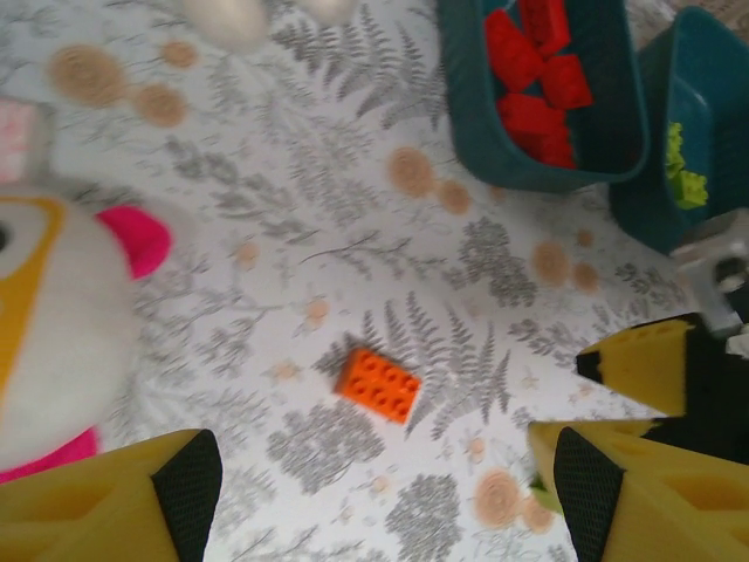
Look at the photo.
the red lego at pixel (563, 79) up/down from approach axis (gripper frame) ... up: 58 mm
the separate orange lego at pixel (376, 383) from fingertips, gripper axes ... left: 4 mm, down: 112 mm, forward: 162 mm
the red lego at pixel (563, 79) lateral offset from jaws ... right: 162 mm
